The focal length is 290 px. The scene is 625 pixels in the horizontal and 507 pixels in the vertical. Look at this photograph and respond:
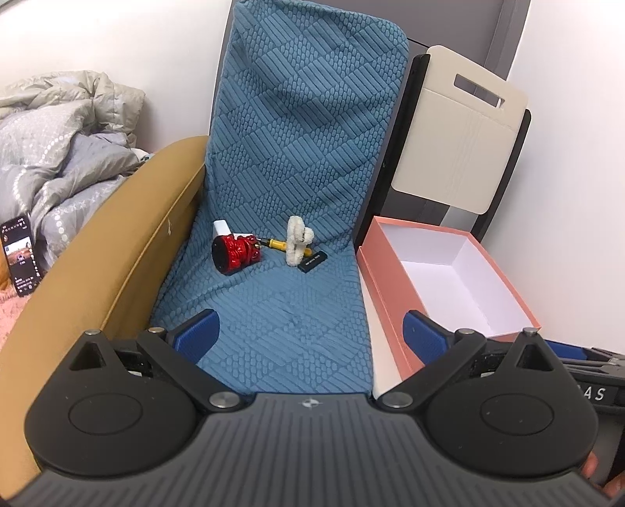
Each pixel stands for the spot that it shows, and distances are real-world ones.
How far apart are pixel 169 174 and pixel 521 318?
771mm

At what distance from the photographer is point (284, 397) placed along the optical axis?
63 mm

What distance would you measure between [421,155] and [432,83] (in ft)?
0.54

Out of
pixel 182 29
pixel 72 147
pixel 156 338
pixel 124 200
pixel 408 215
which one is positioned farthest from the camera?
pixel 408 215

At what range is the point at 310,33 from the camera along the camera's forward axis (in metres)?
0.46

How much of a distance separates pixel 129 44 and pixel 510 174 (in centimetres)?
120.8

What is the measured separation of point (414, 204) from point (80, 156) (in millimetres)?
1124

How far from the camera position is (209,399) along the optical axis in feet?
0.20

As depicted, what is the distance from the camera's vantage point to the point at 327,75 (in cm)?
49.9

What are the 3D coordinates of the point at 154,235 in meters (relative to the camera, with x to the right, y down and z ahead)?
(-0.234, -0.024, 0.388)

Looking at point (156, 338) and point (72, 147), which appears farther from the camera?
point (72, 147)

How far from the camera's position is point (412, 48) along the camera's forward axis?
30.67 inches

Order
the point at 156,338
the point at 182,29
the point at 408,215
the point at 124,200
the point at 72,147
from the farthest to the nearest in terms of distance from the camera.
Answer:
the point at 408,215, the point at 182,29, the point at 72,147, the point at 124,200, the point at 156,338

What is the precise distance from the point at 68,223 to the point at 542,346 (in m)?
0.62

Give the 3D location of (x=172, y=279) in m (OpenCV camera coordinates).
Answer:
(-0.257, 0.049, 0.491)

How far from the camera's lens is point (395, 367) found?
487mm

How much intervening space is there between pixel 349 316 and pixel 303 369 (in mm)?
152

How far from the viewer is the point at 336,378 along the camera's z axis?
1.443 feet

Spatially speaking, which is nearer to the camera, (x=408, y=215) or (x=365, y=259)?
(x=365, y=259)

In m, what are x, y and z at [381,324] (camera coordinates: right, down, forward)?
(0.125, 0.140, 0.559)

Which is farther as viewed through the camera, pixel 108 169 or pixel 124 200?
pixel 108 169

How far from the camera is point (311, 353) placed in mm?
468

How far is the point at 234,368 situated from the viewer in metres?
0.41
